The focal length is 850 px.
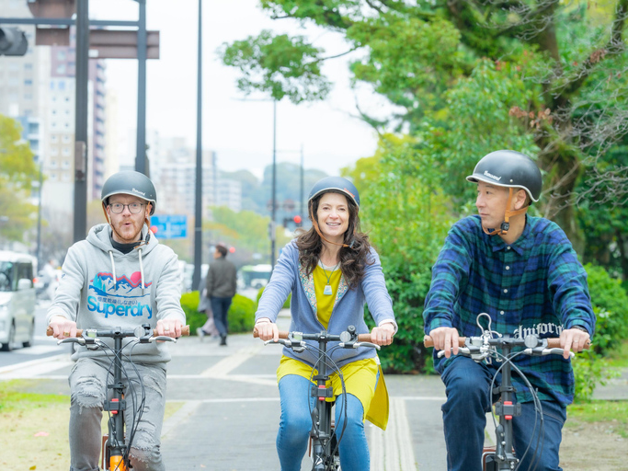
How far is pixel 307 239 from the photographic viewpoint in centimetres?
463

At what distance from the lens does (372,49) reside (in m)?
16.2

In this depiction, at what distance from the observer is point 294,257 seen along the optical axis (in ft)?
15.1

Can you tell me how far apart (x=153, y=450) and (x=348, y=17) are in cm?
1468

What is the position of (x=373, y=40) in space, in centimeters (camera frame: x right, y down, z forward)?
(114, -372, 1630)

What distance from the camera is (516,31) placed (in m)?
15.6

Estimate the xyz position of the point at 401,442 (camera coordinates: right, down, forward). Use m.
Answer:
(0.78, 1.85, 7.63)

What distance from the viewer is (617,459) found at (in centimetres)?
684

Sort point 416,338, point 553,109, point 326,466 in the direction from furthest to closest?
point 553,109 → point 416,338 → point 326,466

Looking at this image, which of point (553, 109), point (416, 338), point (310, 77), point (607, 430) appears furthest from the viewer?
point (310, 77)

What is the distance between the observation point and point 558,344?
3.59 metres

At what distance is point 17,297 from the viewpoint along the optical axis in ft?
57.9

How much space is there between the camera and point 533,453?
3.67m

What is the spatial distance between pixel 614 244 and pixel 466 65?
11.1 m

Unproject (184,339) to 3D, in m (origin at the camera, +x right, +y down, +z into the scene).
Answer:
(-3.08, 2.48, 20.36)

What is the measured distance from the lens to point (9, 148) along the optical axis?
50.3 meters

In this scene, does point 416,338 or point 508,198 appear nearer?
point 508,198

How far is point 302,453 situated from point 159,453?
707 mm

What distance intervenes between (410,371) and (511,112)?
4060 millimetres

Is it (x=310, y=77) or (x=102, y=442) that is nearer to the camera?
(x=102, y=442)

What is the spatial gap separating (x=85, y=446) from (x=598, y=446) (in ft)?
16.1

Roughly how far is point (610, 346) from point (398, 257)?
4674 millimetres

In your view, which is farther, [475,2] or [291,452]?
[475,2]
